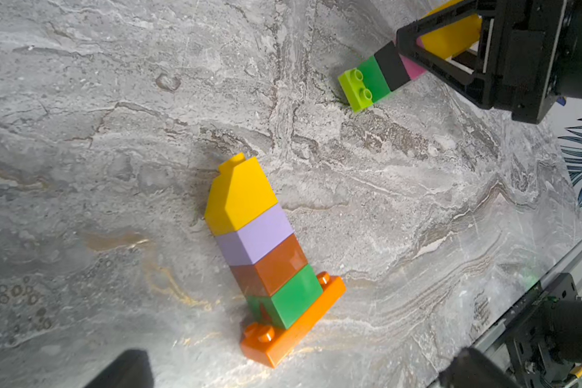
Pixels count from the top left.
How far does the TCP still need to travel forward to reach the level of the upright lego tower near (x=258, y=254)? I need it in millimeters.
90 mm
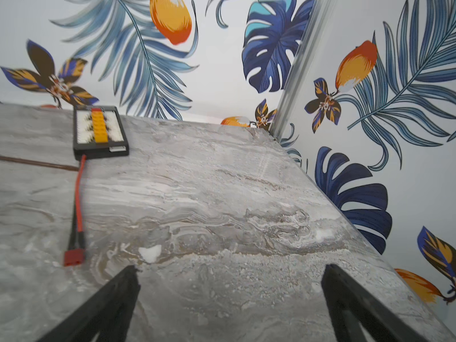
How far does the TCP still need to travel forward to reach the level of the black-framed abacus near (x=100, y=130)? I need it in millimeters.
237 mm
